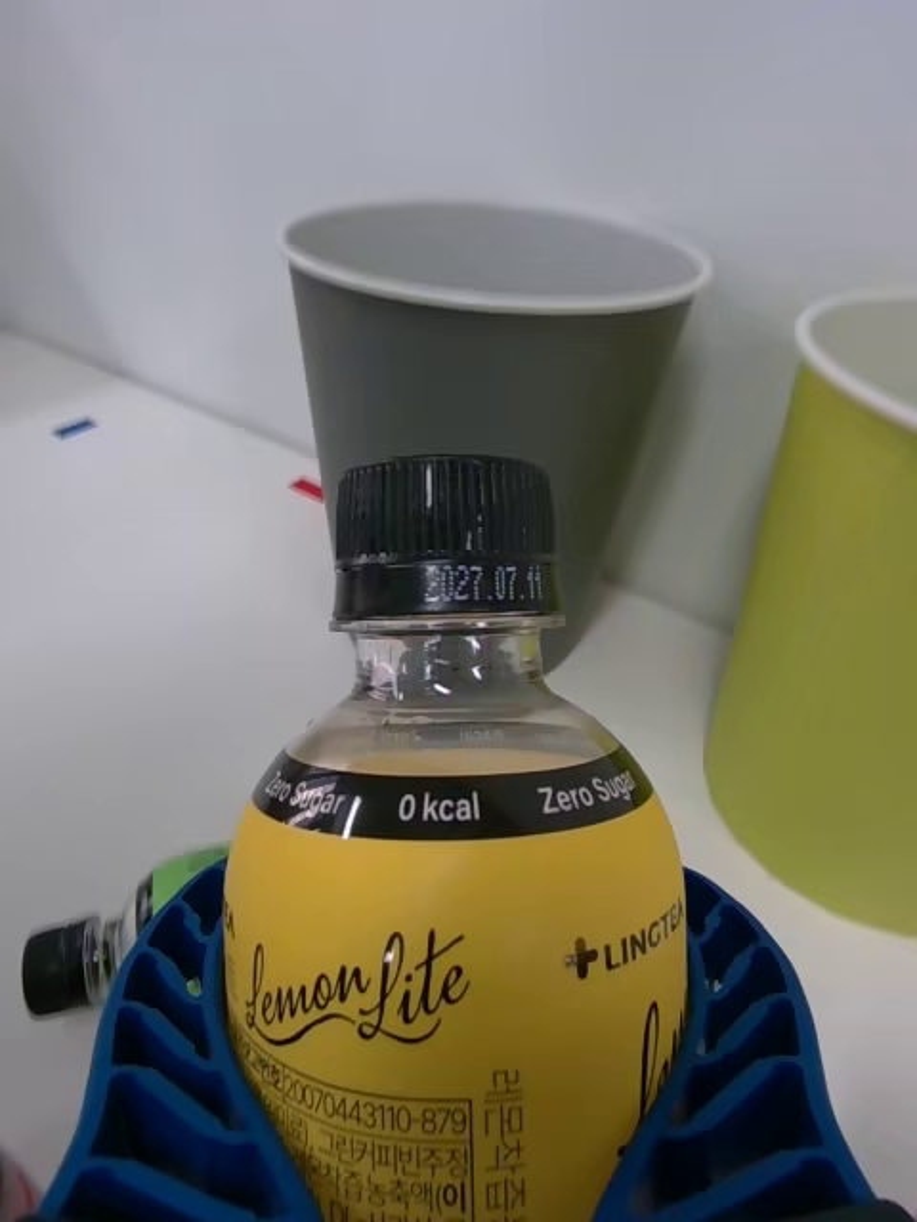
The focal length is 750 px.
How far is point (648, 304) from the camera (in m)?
0.293
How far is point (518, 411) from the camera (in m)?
0.311
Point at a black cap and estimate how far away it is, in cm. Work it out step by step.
Location: (428, 537)
Opposite edges: (441, 457), (447, 616)
Span in pixels = √((447 − 441)² + (616 − 457)²) = 159 px
Actual span ≈ 2.2 cm
Depth = focal length × actual span ÷ span in pixels = 750 × 2.2 ÷ 159 = 10.4 cm
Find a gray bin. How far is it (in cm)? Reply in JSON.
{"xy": [562, 346], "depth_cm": 29.0}
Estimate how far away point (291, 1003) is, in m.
0.090
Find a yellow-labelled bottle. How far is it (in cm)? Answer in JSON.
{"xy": [457, 936], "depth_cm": 8.6}
